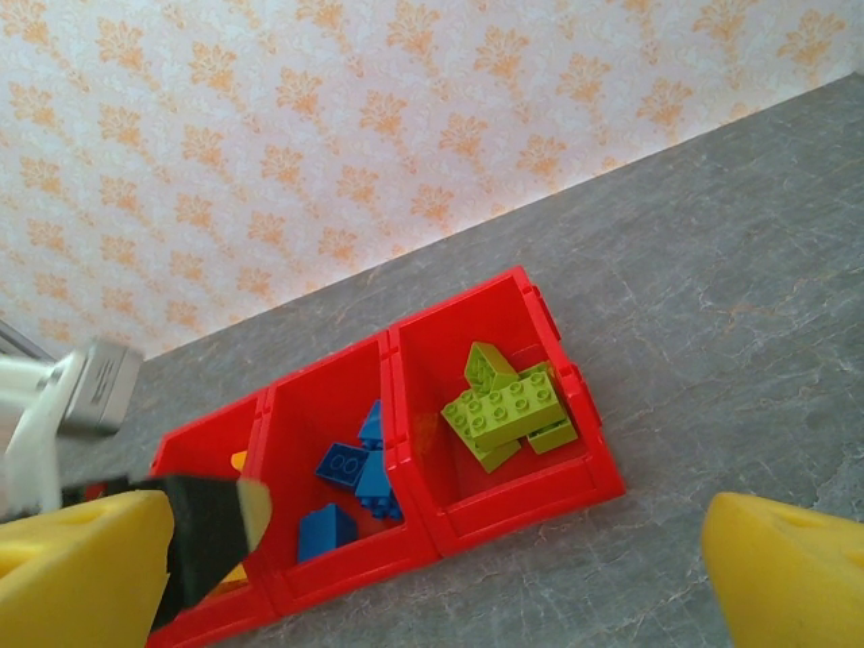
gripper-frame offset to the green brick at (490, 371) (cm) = 4.0 right; 14.2 down; 28.0 forward
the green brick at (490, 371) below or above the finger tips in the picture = above
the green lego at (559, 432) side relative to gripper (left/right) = right
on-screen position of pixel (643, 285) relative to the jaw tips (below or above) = above
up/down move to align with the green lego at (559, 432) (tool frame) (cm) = 15.5 down
